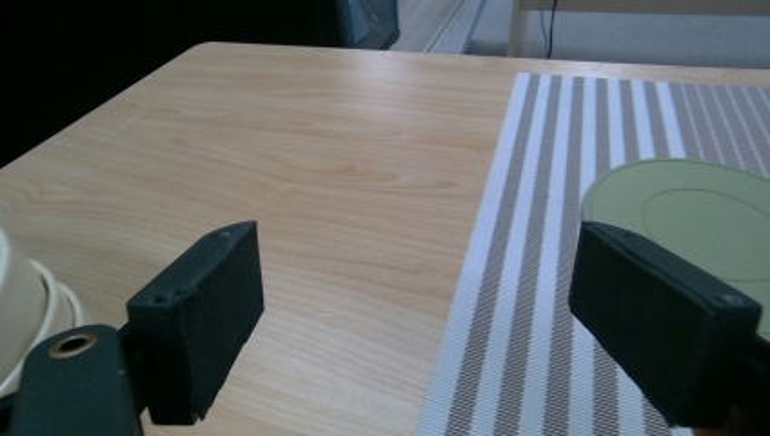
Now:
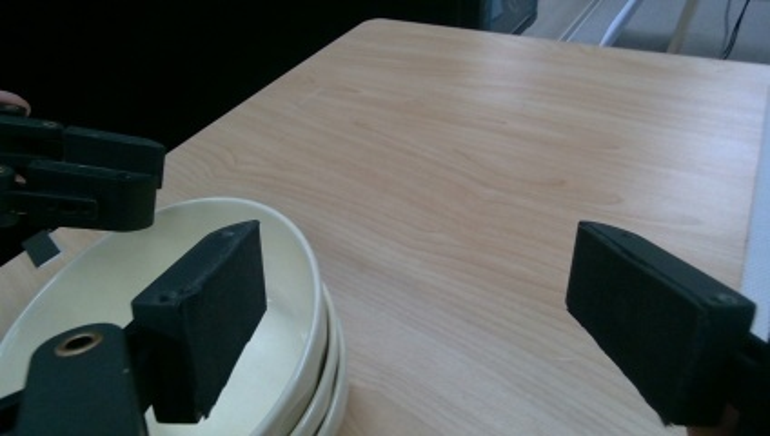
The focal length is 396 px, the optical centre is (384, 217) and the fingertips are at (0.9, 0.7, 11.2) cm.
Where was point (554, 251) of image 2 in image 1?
[336, 227]
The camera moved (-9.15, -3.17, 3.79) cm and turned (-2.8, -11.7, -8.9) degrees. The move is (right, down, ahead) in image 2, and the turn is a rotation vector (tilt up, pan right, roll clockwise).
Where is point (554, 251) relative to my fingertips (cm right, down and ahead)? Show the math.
Same point in image 1: (336, 227)
Lens distortion: small
Without the rotation = (336, 227) rotated by (2.8, 11.7, 8.9) degrees = (417, 206)
Parallax in x = 417 - 554 = -137 px
Pixels from centre = 417 - 384 = 33 px
Depth = (focal length * move right - pixels from centre * move ahead) / parallax = (396 * (-9.15) - 33 * 3.79) / (-137) = (-3623.4 - 125.07) / (-137) = -3748.47 / (-137) = 27.4 cm
Right of the camera = (x - centre x) * depth / focal length = (554 - 384) * 27.4 / 396 = 11.8 cm
Down from the camera = (y - centre y) * depth / focal length = (251 - 217) * 27.4 / 396 = 2.4 cm
Offset = (right, down, depth) - fingertips = (11.8, 2.4, 27.4) - (0.9, 0.7, 11.2) = (10.9, 1.7, 16.2) cm
Between the fingers? no
